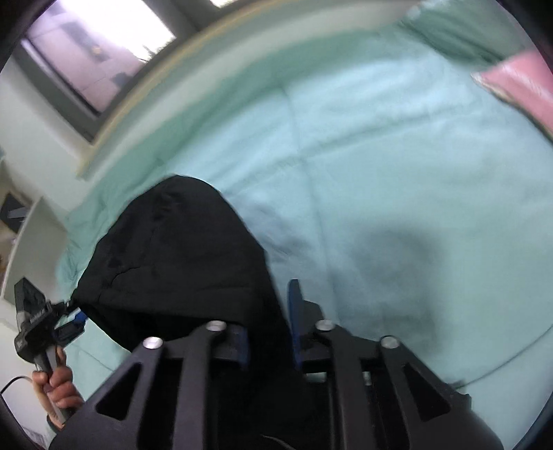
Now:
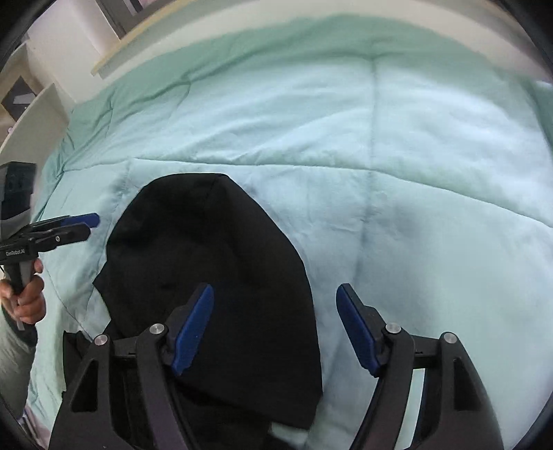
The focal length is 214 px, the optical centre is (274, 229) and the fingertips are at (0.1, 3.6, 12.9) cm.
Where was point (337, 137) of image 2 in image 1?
[276, 150]
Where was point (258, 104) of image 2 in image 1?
[218, 154]
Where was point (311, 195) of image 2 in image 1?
[271, 196]
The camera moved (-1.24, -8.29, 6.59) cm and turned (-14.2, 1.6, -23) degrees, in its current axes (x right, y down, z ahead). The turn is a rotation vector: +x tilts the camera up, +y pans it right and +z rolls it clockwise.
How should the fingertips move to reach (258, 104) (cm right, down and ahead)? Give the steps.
Match in image 1: (218, 154)
Lens distortion: too large to triangulate
Depth ≈ 25.2 cm
Right of the camera ≈ -2.2 cm
Down from the camera ≈ -16.7 cm
Offset = (right, down, depth) - fingertips = (-2.2, -16.7, 25.2) - (0.1, 3.6, 12.9) = (-2.3, -20.3, 12.3) cm
Is that point where the fingertips would close? no
